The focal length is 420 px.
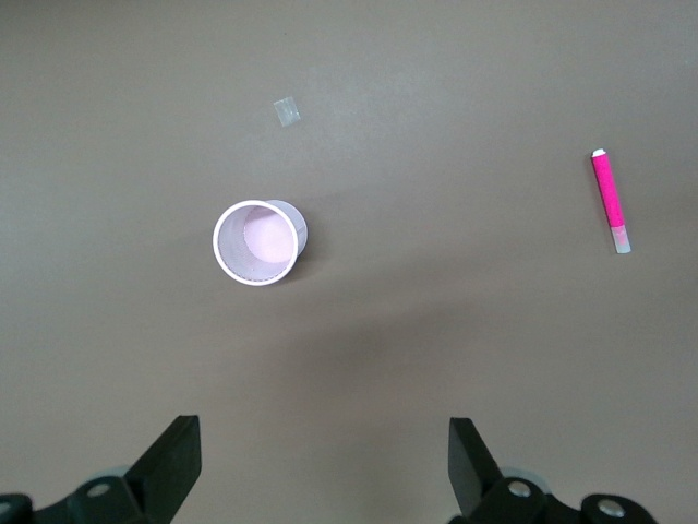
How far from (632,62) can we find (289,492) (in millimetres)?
700

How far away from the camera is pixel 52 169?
514 millimetres

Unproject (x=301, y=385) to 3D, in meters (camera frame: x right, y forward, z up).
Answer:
(-0.069, 0.571, -0.161)

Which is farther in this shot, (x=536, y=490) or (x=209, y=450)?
(x=209, y=450)

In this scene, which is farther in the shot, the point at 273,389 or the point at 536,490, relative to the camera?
the point at 273,389

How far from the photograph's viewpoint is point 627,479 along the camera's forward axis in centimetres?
58.8

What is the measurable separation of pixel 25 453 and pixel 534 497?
2.481 ft

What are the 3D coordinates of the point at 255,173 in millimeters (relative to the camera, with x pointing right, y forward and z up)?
(-116, 508, 113)

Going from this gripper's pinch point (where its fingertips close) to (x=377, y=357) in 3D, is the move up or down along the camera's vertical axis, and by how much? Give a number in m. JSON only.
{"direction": "down", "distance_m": 0.058}

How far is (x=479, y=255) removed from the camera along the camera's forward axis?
0.523m

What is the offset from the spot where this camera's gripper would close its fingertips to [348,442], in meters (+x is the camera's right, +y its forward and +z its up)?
(0.005, 0.426, -0.184)

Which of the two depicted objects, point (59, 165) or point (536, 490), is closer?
point (536, 490)

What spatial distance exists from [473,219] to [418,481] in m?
0.379

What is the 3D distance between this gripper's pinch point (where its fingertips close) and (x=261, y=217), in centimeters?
36.0

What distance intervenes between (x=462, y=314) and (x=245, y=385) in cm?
30.5

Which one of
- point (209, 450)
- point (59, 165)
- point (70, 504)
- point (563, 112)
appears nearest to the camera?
point (70, 504)

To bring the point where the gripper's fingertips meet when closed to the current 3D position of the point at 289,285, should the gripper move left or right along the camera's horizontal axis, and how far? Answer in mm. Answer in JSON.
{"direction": "left", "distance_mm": 70}

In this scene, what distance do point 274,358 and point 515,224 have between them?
0.352 meters

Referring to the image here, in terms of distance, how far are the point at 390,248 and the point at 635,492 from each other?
49.5 centimetres

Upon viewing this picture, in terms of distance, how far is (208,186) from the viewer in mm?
513

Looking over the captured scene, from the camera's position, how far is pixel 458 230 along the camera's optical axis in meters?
0.517

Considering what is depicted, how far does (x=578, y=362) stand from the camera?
55.1 centimetres

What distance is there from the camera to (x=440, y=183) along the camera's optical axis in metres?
0.505

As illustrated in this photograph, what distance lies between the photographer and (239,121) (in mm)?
495

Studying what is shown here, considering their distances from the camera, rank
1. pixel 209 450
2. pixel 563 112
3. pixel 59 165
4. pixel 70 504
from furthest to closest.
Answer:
pixel 209 450 → pixel 59 165 → pixel 563 112 → pixel 70 504

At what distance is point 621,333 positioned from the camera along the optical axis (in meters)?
0.538

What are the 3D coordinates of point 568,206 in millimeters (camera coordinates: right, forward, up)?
(259, 504, 72)
